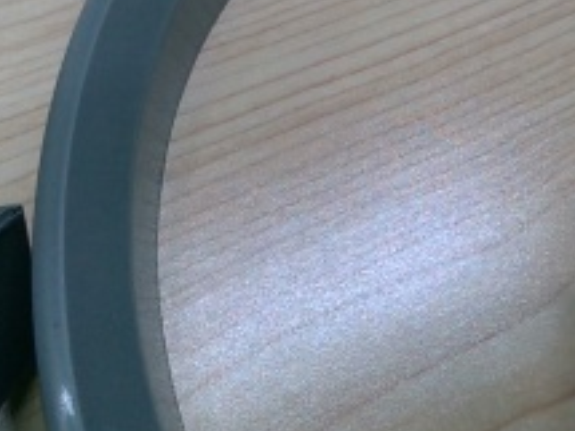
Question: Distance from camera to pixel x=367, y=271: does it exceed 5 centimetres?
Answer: yes

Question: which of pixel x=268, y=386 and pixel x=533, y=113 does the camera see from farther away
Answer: pixel x=533, y=113

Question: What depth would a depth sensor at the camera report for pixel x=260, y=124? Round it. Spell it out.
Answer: eleven centimetres

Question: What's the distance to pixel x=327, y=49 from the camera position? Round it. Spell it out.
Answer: twelve centimetres

